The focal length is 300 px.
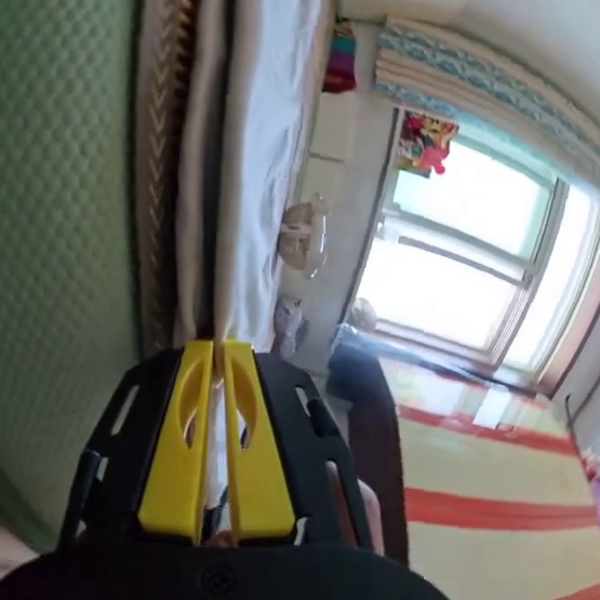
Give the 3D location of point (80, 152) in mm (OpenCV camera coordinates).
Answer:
(-102, -78, 116)

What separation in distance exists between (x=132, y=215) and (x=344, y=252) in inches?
92.71

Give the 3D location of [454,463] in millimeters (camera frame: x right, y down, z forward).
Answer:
(866, 805, 1385)

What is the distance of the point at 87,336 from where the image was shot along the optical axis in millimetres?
153

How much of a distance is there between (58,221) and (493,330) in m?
3.73

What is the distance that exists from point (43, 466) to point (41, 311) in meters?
0.15

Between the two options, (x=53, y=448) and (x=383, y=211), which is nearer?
(x=53, y=448)

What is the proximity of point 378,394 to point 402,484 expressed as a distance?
802 millimetres

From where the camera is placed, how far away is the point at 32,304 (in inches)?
4.77

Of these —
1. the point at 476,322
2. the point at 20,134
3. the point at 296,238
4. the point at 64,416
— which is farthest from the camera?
the point at 476,322

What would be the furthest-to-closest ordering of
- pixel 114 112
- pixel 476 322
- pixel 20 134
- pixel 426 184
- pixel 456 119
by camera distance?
pixel 476 322 > pixel 426 184 > pixel 456 119 > pixel 114 112 > pixel 20 134

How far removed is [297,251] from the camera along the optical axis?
130.3cm

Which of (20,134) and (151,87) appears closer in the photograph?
(20,134)

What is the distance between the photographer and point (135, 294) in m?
0.18

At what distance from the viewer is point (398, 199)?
250.5 cm

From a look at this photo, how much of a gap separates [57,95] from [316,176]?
226.4 cm

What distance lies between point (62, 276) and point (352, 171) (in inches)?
92.36

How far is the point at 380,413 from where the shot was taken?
1.80 meters

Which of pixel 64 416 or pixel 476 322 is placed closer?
pixel 64 416

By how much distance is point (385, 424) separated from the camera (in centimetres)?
163.1

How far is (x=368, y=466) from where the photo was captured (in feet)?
5.37

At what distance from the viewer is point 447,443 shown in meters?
1.51

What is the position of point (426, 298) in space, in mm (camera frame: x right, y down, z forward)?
(1239, -35, 2909)
